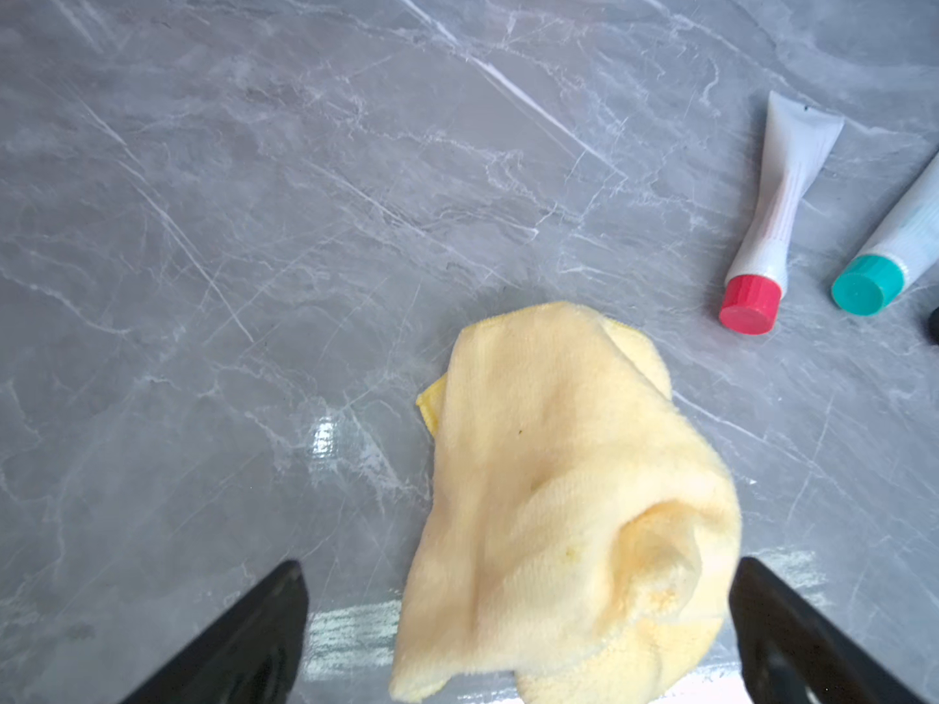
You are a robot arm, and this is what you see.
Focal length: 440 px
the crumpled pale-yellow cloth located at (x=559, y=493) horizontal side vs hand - Right.
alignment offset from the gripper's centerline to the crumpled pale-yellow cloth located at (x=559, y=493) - 1.4 cm to the right, then 4.4 cm down.
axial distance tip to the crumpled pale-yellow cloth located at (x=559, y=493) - 6.8 cm.
